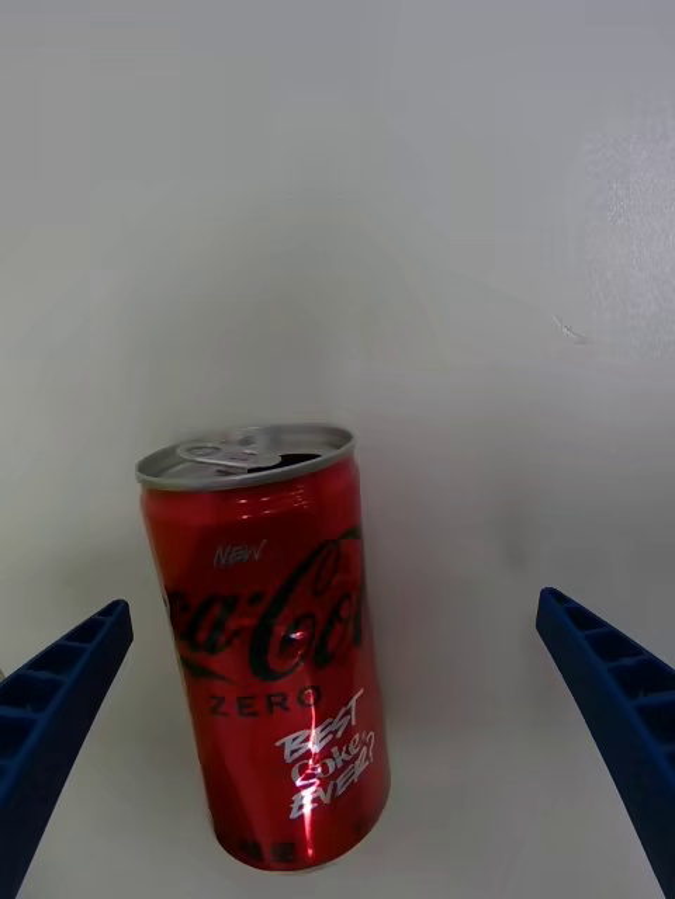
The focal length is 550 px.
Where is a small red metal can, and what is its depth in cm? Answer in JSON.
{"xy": [276, 655], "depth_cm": 11.8}
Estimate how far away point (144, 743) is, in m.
0.208
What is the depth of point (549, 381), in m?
0.137
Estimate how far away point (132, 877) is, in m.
0.232
